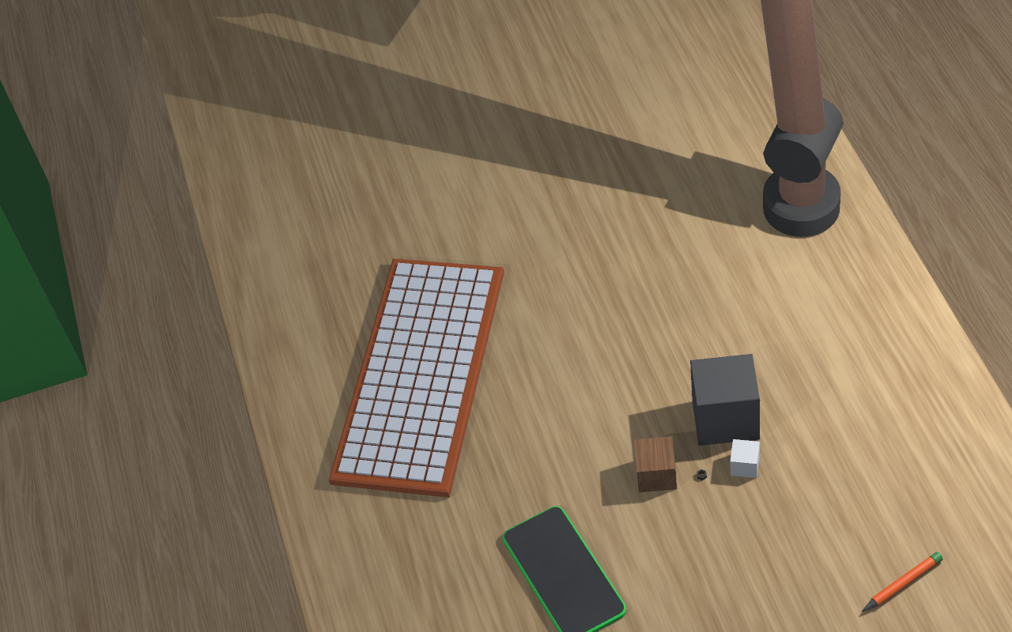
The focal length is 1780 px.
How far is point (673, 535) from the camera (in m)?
1.798
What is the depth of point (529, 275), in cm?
202.3
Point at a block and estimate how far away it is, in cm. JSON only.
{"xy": [745, 458], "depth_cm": 181.1}
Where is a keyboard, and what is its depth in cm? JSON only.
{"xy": [418, 378], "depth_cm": 193.1}
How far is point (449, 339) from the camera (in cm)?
195.9
